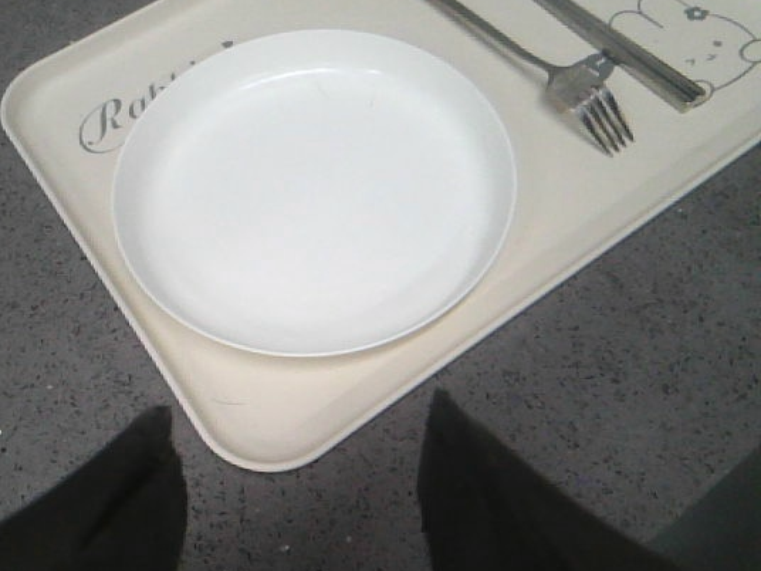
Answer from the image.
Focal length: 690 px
Is the fork near x=577, y=90 sitting left or right of the white plate near x=314, y=186 in the photo?
Right

Is the fork near x=577, y=90 positioned on the right or on the left of the tray near x=270, y=414, as seen in the image?
Right

Is the white plate near x=314, y=186 over 400 millimeters across?
No

Against the fork near x=577, y=90, is the tray near x=270, y=414 down or up in the picture?
Down

With the tray near x=270, y=414 as the fixed target, is the white plate near x=314, y=186 moved down or up in the image?
Down

